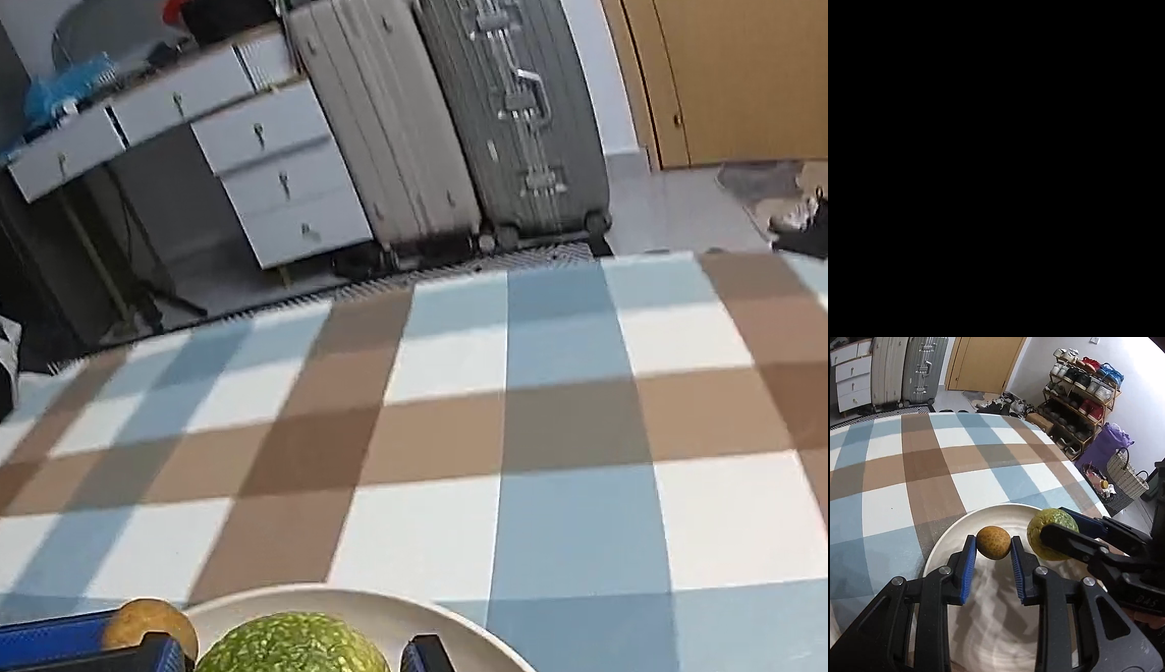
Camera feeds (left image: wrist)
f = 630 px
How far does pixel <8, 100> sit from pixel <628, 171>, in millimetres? It's about 2143 mm.
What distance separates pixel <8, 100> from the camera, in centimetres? Depth: 180.9 cm.
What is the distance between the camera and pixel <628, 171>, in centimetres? Looks like 203.2 cm.
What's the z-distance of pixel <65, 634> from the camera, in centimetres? That's 14.0 cm.
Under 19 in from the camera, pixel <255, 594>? yep
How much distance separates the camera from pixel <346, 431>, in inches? It's roughly 12.6 in from the lens.
